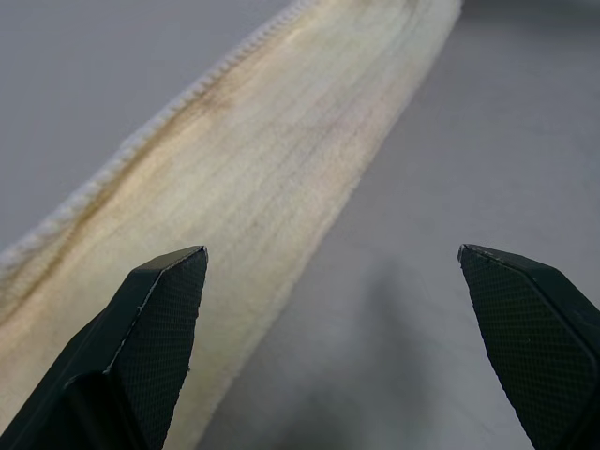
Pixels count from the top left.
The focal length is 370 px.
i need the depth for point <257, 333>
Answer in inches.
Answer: 5.2 inches
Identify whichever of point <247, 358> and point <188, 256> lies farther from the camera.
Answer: point <247, 358>
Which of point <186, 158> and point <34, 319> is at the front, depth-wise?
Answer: point <34, 319>
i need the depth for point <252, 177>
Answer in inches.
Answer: 6.6 inches
